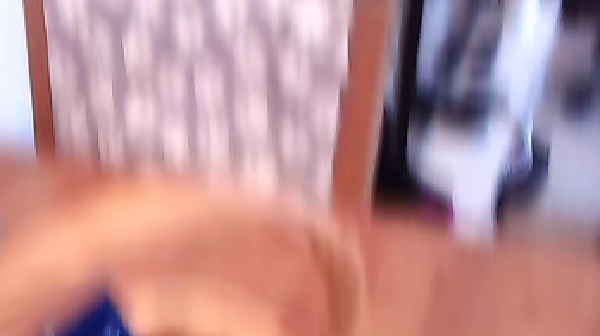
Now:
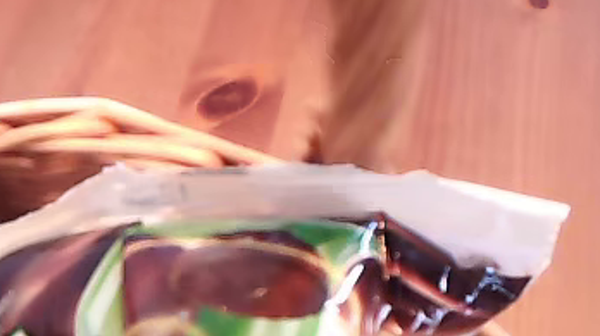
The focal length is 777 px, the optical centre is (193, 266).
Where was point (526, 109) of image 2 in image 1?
out of view
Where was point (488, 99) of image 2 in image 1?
out of view
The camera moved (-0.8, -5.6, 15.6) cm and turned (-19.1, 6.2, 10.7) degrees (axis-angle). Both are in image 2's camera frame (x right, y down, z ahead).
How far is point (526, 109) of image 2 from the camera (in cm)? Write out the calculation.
Match in image 1: out of view, so can't triangulate
Depth ≈ 33.7 cm
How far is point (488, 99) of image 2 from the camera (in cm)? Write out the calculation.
Match in image 1: out of view, so can't triangulate
Depth ≈ 34.3 cm
